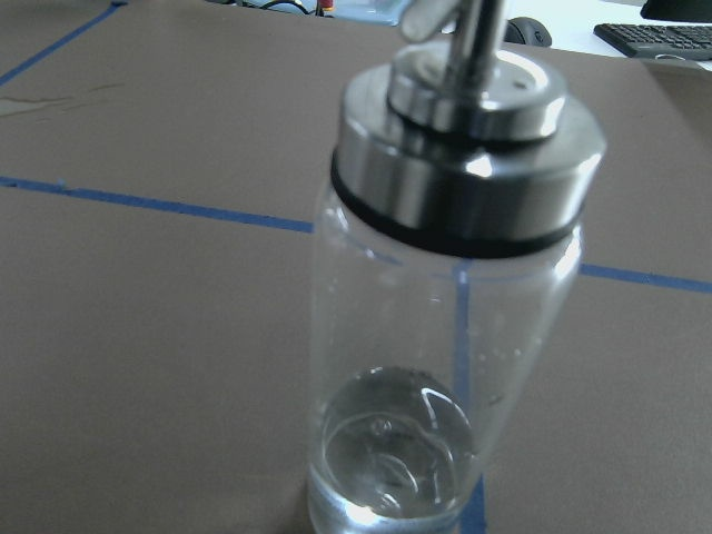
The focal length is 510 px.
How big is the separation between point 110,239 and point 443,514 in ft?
0.788

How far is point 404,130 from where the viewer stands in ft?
0.312

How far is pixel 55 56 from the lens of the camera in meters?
0.482

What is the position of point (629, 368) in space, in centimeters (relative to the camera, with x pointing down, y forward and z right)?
(5.4, 26.7, 14.1)

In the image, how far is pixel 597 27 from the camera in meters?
0.983

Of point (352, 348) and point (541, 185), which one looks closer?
point (541, 185)

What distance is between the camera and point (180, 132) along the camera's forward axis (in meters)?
0.400

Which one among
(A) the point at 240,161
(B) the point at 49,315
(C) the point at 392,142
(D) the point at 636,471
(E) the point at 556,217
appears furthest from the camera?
(A) the point at 240,161

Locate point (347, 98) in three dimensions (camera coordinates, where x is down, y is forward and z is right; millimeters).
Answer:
(-33, 101, -2)

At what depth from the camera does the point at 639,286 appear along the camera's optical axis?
31.6cm

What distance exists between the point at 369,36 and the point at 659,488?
1.753 feet

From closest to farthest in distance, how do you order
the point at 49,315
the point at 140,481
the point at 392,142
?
the point at 392,142 → the point at 140,481 → the point at 49,315

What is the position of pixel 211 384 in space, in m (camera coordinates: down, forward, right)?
(0.055, 0.239, -0.067)

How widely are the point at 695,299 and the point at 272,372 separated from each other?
0.841ft

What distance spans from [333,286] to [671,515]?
19.1 centimetres

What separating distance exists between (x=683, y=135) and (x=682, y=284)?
0.229 meters

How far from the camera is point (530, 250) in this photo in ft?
0.358

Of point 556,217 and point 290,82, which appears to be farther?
point 290,82

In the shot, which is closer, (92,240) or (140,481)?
(140,481)

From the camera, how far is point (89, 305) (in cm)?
26.6

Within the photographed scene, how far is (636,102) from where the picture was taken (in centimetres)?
52.3

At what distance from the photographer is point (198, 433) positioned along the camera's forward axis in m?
0.221

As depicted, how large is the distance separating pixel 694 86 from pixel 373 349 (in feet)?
2.041
